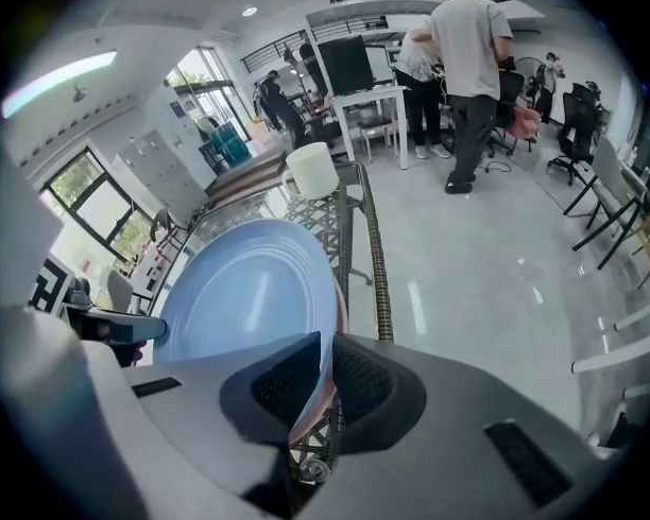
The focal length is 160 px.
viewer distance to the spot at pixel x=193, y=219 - 229cm.
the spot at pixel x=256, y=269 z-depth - 17cm.
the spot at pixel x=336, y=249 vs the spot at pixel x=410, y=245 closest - The spot at pixel x=336, y=249.
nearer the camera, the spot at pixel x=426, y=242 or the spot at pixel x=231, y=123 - The spot at pixel x=426, y=242.
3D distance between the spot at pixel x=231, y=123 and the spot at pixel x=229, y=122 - 3cm.
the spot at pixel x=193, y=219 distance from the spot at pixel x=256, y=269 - 313cm.
